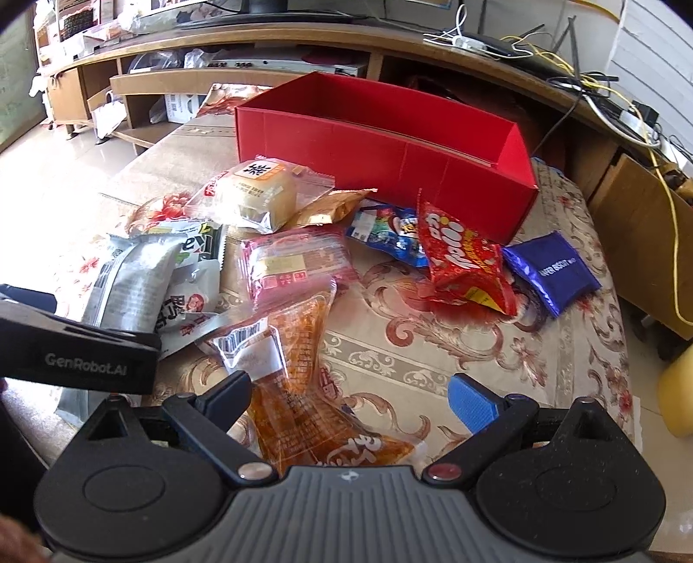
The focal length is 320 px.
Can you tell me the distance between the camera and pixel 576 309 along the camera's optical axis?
23.4 cm

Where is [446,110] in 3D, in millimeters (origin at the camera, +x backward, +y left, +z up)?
(-341, -121, 239)

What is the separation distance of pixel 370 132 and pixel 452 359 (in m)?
0.184

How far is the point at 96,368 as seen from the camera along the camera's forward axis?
80mm

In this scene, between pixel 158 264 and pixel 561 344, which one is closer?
pixel 158 264

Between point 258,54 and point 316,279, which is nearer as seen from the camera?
point 316,279

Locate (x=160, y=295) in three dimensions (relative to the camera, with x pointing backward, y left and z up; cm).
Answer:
(-16.8, 11.2, 0.3)

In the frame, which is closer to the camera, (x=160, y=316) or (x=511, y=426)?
(x=511, y=426)

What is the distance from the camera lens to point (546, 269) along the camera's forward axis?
241 millimetres

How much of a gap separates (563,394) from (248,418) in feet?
0.679

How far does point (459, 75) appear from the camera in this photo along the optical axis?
424 millimetres

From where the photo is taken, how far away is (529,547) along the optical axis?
33 mm

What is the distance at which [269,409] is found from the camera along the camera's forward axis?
5.73 inches

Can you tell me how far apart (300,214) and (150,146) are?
2.155 ft

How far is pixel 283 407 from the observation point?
0.480ft

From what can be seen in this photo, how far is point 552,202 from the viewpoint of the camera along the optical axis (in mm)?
329

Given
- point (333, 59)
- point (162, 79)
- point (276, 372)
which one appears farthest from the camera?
point (162, 79)

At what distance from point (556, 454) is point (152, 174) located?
15.09 inches

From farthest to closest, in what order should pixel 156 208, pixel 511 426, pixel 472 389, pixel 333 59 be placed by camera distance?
pixel 333 59 > pixel 156 208 > pixel 472 389 > pixel 511 426

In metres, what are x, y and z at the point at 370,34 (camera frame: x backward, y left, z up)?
(-0.338, -0.028, 0.374)

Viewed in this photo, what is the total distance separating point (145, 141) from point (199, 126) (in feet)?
1.391

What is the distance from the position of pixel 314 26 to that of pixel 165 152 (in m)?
0.306

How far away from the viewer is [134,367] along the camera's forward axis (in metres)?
0.091
